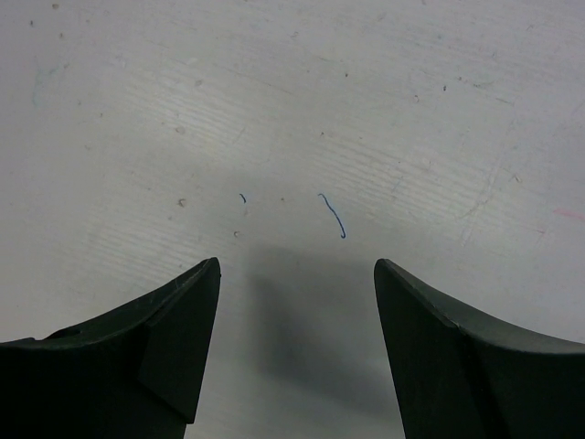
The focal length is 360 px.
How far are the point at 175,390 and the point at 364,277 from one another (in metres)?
0.100

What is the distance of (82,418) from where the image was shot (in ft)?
0.199

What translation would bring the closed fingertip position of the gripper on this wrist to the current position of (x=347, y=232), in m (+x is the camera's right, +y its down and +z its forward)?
(0.024, -0.014, 0.021)

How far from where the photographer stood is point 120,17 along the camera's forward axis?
181mm

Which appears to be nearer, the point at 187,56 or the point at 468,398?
the point at 468,398

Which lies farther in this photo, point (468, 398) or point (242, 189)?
point (242, 189)

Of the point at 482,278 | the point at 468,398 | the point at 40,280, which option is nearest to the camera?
the point at 468,398

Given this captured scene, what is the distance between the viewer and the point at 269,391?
175 mm

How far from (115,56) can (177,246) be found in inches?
4.03

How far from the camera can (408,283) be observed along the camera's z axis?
0.113m

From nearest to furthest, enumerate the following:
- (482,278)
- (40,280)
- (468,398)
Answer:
(468,398), (482,278), (40,280)

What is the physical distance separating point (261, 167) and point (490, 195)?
10.7 centimetres

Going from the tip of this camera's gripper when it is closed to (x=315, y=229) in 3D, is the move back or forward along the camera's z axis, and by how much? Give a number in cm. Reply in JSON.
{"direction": "forward", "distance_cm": 2.3}

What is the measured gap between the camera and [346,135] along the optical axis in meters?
0.170

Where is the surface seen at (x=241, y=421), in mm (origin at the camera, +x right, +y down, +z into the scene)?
(-29, 97, 176)

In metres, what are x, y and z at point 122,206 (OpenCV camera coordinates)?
(-0.090, -0.010, 0.181)

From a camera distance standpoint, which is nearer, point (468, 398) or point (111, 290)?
point (468, 398)

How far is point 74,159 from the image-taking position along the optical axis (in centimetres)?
18.4

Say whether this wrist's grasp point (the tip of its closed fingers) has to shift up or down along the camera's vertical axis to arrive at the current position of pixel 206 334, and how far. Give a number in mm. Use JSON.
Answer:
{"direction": "down", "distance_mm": 21}

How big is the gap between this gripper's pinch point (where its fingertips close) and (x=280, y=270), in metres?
0.026

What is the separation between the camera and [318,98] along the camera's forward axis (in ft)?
0.563

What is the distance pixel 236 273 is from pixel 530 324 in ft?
0.457

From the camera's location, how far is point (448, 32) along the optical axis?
0.543 feet

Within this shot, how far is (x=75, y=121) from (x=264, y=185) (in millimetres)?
105

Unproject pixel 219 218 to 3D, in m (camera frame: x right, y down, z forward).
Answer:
(-0.039, -0.004, 0.177)

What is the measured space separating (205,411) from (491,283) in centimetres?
15.1

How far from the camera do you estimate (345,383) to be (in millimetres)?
171
